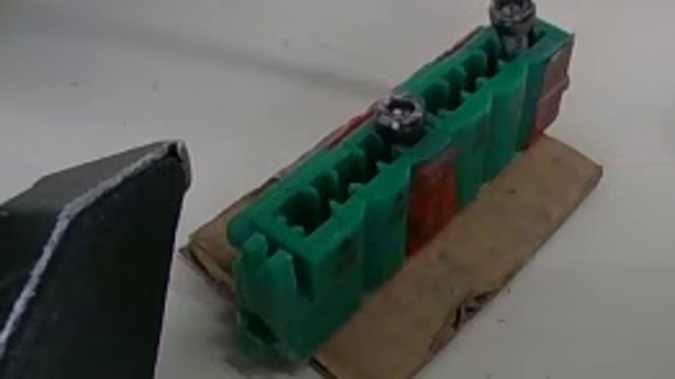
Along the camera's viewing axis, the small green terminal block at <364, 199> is 99 mm out.
